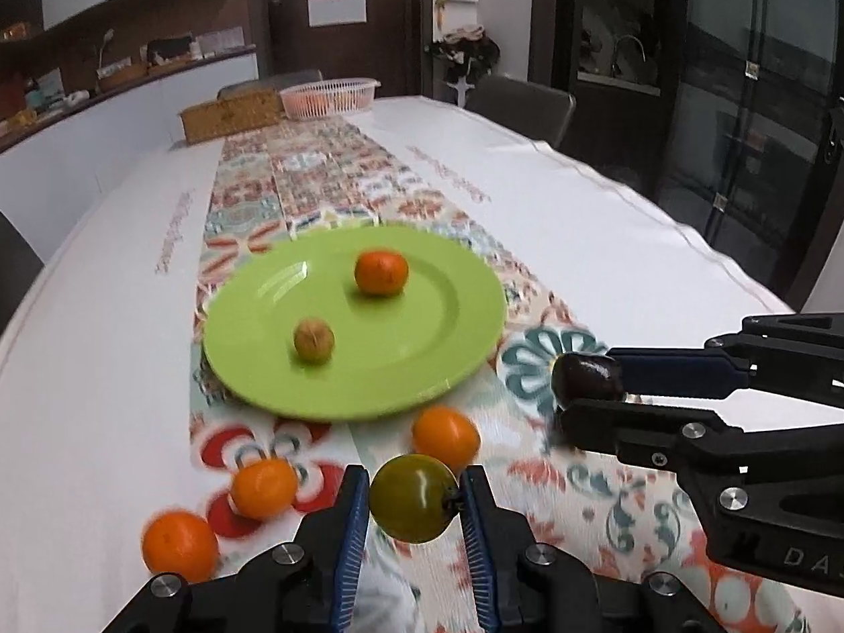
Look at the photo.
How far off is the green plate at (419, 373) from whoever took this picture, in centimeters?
About 24.4 cm.

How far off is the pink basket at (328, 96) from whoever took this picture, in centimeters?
About 84.6 cm.

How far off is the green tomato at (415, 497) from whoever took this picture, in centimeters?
About 11.1 cm.

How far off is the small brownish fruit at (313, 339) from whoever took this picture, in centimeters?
About 25.0 cm.

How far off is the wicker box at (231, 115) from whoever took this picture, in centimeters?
About 80.3 cm.

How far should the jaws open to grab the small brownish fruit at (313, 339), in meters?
About 0.026 m.

